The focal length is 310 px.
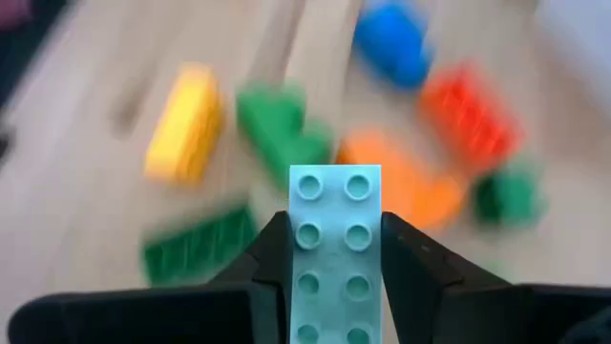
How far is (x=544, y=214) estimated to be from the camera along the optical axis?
7.80 inches

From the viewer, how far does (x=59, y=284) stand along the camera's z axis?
17.8 cm

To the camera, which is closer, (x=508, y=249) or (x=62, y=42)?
(x=508, y=249)

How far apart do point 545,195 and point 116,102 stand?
11.94 inches

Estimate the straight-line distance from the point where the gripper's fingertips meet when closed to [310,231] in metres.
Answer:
0.011

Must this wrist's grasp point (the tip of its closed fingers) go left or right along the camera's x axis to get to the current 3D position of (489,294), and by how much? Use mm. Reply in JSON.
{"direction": "right", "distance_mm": 19}

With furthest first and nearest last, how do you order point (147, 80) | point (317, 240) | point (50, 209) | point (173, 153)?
1. point (147, 80)
2. point (50, 209)
3. point (173, 153)
4. point (317, 240)

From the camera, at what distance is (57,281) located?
7.04 inches

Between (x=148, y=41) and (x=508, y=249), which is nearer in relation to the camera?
(x=508, y=249)

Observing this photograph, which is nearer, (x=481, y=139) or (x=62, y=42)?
(x=481, y=139)

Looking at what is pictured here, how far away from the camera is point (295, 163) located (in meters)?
0.173

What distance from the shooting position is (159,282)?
6.36 inches

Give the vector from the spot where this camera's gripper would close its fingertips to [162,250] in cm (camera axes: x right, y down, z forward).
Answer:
(-8.8, 2.3, 5.6)

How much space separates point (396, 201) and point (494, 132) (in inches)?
3.35

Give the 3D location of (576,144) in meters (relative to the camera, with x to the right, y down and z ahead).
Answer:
(0.189, -0.021, 0.216)

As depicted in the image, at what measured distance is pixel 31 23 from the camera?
24.6cm

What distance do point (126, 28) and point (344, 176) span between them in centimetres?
24.1

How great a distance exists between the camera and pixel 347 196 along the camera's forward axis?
0.106 metres

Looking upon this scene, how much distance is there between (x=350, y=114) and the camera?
222mm

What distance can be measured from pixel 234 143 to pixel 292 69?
0.074 meters

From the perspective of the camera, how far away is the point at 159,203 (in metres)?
0.197

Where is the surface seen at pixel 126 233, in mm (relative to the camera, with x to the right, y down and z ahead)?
(-112, 37, 189)

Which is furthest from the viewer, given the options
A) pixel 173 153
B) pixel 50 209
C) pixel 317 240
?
pixel 50 209

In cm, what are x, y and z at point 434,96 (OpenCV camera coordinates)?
(8.4, -5.1, 20.4)

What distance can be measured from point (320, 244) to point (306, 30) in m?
0.201

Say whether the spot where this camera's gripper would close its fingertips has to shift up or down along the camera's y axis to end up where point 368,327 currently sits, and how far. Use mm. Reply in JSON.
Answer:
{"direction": "down", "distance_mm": 31}

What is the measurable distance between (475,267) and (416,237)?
0.71 inches
